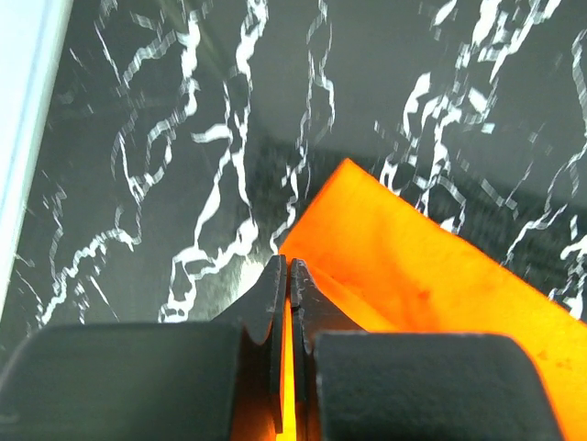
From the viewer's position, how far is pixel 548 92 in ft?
0.661

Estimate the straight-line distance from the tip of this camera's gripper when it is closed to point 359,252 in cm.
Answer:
6.5

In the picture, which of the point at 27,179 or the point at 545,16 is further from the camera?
the point at 27,179

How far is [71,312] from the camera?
0.220m

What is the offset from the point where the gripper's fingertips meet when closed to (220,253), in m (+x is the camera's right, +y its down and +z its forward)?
(-0.042, -0.002, 0.065)

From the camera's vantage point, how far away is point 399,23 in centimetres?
20.7

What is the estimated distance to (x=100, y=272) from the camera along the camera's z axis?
0.219 metres

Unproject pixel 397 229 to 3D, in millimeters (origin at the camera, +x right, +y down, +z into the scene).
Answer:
(59, 3, 204)

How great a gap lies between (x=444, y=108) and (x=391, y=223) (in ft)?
0.240

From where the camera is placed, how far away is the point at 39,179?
8.70 inches

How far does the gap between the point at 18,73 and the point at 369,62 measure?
0.219 meters

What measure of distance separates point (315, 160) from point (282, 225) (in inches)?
1.70

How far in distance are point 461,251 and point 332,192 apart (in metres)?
0.081

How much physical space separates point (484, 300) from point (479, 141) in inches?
3.60

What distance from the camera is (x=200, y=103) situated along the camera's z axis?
215mm

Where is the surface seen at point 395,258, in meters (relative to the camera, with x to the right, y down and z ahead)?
(0.057, 0.020, 0.202)

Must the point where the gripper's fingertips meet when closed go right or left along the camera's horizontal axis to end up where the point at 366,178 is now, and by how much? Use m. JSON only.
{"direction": "right", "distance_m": 0.043}

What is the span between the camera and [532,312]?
0.206m

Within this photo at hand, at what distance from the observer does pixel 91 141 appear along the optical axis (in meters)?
0.219

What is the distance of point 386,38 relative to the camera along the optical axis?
0.208 metres

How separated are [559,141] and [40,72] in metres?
0.315

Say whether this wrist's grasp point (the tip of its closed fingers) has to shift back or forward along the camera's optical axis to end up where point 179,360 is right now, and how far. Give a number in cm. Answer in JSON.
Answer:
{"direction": "back", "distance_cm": 10.9}

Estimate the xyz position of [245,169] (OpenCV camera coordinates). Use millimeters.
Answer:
(-29, -32, 213)
